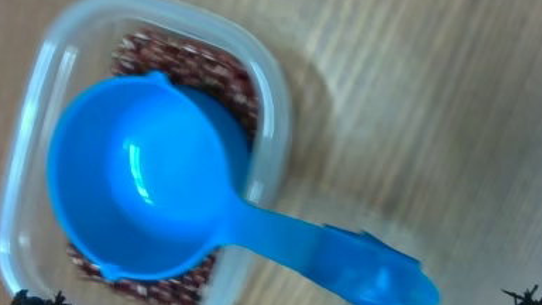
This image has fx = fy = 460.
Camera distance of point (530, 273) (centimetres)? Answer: 22.9 cm
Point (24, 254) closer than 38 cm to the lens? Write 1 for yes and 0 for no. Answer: 1
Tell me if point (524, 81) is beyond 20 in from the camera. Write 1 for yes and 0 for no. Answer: 0
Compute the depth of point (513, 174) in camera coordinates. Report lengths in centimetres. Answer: 22.7 cm
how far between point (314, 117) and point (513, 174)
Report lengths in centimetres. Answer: 10.6 cm
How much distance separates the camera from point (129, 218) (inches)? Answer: 9.1 in
